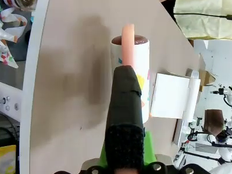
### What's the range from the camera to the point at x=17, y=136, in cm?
93.8

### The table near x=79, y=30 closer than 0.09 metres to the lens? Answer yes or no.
No

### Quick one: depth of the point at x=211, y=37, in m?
0.707

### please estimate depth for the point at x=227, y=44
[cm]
368.6

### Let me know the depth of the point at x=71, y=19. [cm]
19.1

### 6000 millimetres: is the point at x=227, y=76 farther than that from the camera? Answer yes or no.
No

